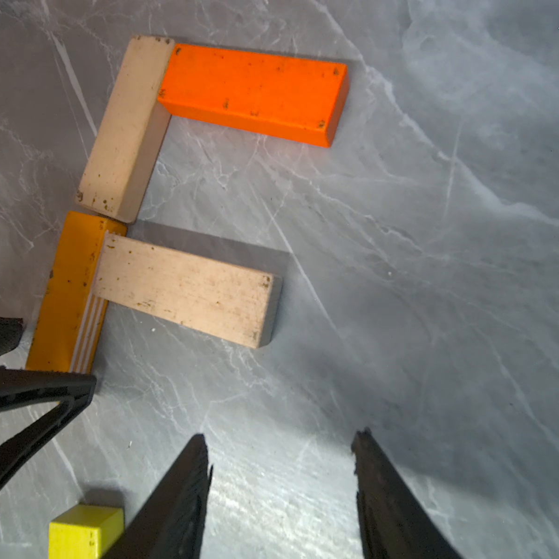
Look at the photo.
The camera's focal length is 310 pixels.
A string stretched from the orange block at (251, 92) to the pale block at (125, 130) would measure 6.8 cm.
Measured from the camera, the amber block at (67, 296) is 15.6 cm away.
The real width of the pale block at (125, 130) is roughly 3.2 cm.
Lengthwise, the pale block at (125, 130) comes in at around 8.8 cm.
